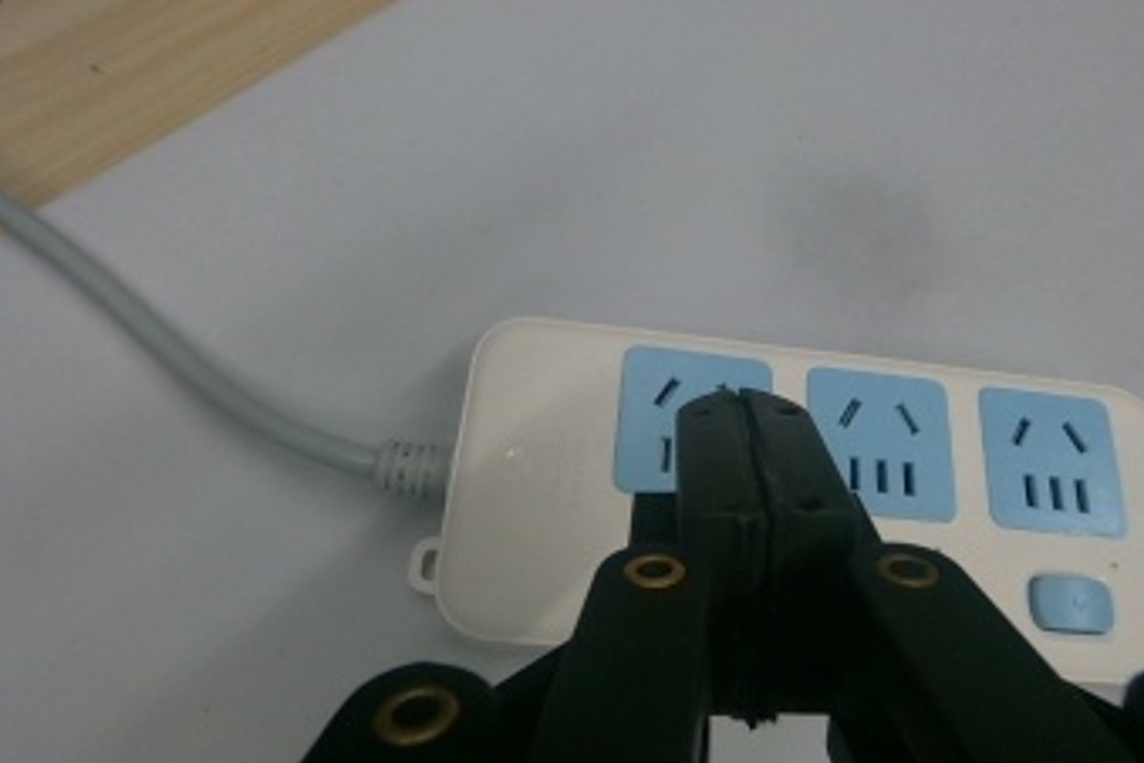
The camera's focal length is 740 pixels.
Determine the physical width of the button. Measure in millimeters. -> 12mm
Depth reading at the button? Measure in millimeters. -> 158mm
Estimate how far the button at (1071, 606) lies from the power strip at (1003, 467) in the physical scene. Measure in millimeters. -> 32mm
